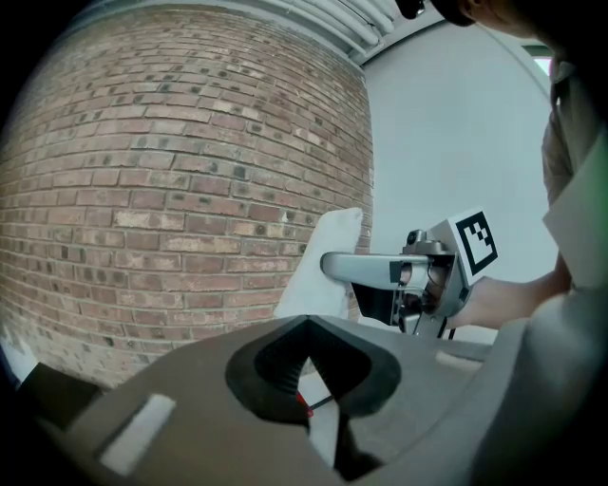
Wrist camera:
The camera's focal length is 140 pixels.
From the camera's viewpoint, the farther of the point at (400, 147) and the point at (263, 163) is the point at (400, 147).
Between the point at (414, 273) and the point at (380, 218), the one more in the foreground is the point at (414, 273).
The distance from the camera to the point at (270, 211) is 473 mm.
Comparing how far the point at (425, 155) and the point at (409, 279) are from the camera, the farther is the point at (425, 155).
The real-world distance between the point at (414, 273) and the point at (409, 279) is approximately 7 mm.
